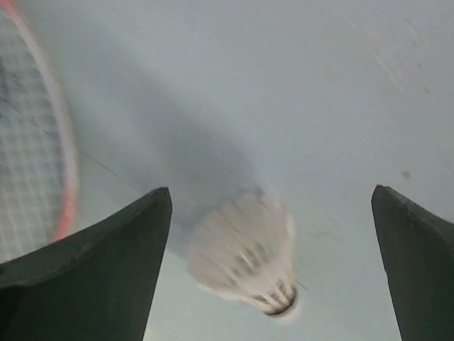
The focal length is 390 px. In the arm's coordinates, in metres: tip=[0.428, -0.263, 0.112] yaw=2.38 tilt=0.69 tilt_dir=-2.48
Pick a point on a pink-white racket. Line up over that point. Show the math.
Pink-white racket: at (5, 76)
Where the gripper would land: (258, 135)
Offset right in the image ≈ -0.139 m
Offset up in the image ≈ 0.039 m
Image right, in the arm's axes = (cos(yaw), sin(yaw)) = (cos(2.38), sin(2.38)) = (-0.724, 0.690)
Image up, in the arm's axes = (-sin(yaw), cos(yaw)) = (-0.690, -0.724)
Move = offset right * image right + offset up * image up = -0.139 * (-0.724, 0.690) + 0.039 * (-0.690, -0.724) = (0.074, -0.124) m
Target = tip + move = (0.428, -0.263) + (0.074, -0.124) = (0.502, -0.387) m
Length of the move = sqrt(0.074^2 + (-0.124)^2) = 0.144 m
Lined up already (within 0.02 m)? 0.144 >= 0.02, so no
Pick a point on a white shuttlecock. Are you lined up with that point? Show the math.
White shuttlecock: at (241, 247)
Where the gripper would land: (258, 135)
Offset right in the image ≈ -0.013 m
Offset up in the image ≈ -0.075 m
Image right, in the arm's axes = (cos(yaw), sin(yaw)) = (cos(2.38), sin(2.38)) = (-0.724, 0.690)
Image up, in the arm's axes = (-sin(yaw), cos(yaw)) = (-0.690, -0.724)
Move = offset right * image right + offset up * image up = -0.013 * (-0.724, 0.690) + (-0.075) * (-0.690, -0.724) = (0.061, 0.045) m
Target = tip + move = (0.428, -0.263) + (0.061, 0.045) = (0.489, -0.218) m
Length of the move = sqrt(0.061^2 + 0.045^2) = 0.076 m
Lined up (within 0.02 m)? 0.076 >= 0.02, so no
